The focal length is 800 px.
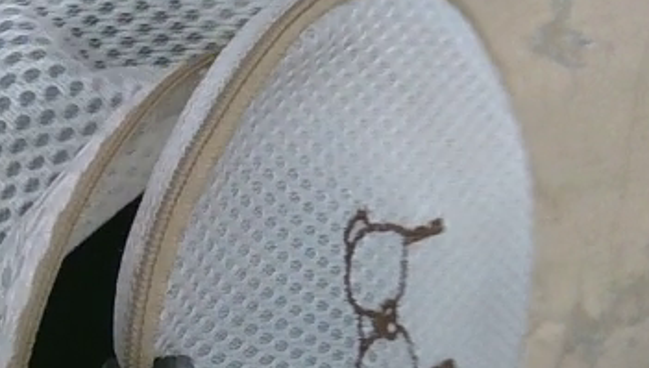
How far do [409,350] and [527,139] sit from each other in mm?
168

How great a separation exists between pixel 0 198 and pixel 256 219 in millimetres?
51

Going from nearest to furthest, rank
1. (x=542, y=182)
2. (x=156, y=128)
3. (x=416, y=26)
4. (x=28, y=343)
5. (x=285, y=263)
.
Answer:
(x=28, y=343)
(x=156, y=128)
(x=285, y=263)
(x=416, y=26)
(x=542, y=182)

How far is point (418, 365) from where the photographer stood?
20.4 cm

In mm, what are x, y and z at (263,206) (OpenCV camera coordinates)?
(-13, 5, 165)

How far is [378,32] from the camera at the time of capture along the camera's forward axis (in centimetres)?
18.6

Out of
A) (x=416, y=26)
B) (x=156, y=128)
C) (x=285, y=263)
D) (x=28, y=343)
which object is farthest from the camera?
(x=416, y=26)

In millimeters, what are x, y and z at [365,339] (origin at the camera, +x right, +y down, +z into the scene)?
(9, 37, 189)

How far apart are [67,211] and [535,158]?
25.4cm

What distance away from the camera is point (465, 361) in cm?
22.0

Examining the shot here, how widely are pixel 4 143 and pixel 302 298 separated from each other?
0.234ft

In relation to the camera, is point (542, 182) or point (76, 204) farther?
point (542, 182)

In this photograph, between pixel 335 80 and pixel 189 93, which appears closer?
pixel 189 93

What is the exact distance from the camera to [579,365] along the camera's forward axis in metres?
0.360

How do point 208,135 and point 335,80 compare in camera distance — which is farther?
point 335,80

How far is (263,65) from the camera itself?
148 mm

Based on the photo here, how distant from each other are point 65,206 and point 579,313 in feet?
0.920

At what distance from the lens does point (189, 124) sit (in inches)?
5.46

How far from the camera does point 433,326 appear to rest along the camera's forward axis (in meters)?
0.208

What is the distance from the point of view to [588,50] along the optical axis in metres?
0.365

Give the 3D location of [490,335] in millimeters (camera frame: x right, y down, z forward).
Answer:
(45, 42, 228)

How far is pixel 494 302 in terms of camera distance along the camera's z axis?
0.750 feet

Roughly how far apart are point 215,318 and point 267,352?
0.055 feet
